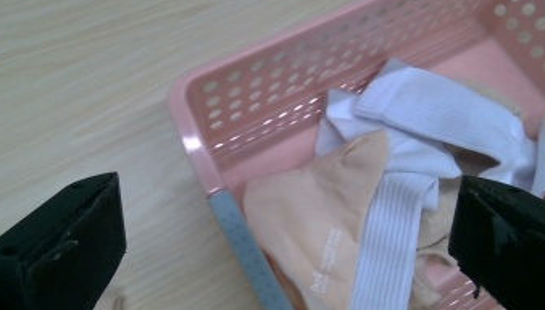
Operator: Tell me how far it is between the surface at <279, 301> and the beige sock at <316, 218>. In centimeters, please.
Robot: Around 8.7 centimeters.
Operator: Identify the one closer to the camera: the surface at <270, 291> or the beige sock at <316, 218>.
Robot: The surface at <270, 291>.
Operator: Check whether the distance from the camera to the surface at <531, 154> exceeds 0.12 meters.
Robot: Yes.
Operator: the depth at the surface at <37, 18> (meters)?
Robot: Around 0.287 meters.
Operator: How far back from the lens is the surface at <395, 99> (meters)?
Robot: Around 0.257 meters.
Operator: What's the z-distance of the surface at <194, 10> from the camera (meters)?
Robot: Around 0.303 meters.
